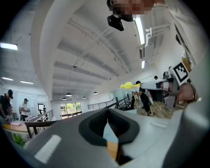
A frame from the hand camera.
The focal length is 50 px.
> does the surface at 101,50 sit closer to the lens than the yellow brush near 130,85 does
nope
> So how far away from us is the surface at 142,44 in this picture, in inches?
62.3 in
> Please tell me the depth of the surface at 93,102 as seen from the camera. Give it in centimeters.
724.0 cm
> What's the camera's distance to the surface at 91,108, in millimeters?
6877 mm
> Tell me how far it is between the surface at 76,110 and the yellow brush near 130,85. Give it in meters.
8.360 m
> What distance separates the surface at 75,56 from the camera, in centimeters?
234.1 cm
